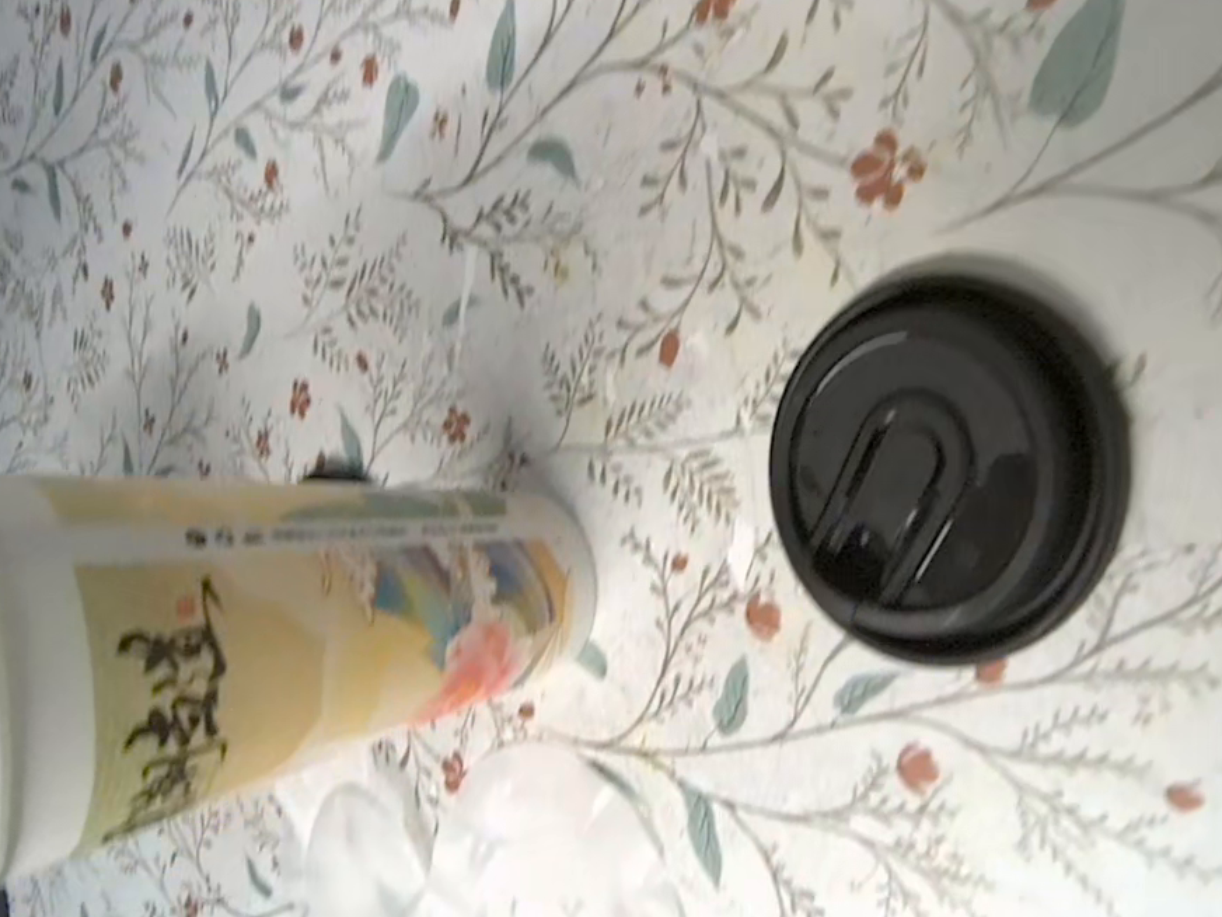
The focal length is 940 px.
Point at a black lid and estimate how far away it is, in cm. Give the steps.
Position in the image: (955, 422)
Edges: (771, 468), (1127, 468)
Size in the image = 1127 − 771 = 356 px
Actual size ≈ 8.4 cm
Distance from the camera = focal length × actual size ÷ size in the image = 940 × 8.4 ÷ 356 = 22.2 cm
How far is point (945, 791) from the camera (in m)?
0.242
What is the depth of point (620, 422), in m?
0.301
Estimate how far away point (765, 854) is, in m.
0.276
